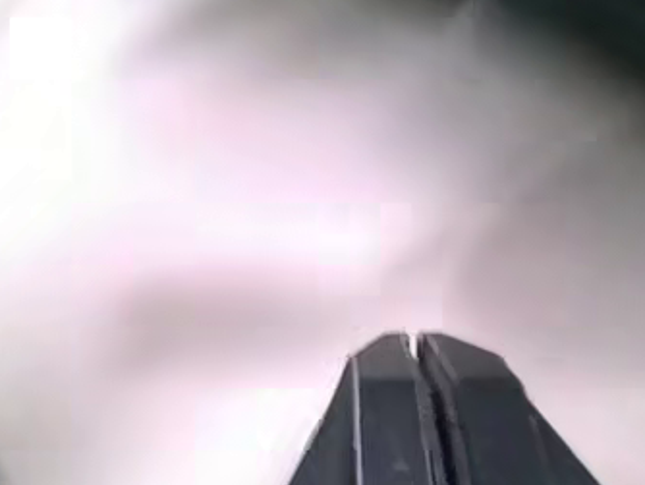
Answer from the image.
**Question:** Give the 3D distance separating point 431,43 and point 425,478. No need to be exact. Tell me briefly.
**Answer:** Looks like 9 cm.

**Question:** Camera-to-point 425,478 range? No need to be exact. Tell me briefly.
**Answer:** Depth: 7 cm.

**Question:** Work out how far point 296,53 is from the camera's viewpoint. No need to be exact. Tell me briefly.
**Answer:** Roughly 14 cm.

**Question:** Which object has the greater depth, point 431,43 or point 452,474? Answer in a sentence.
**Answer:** Point 431,43 lies farther out.

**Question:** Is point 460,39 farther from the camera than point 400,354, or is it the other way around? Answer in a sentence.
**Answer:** The farther one is point 460,39.

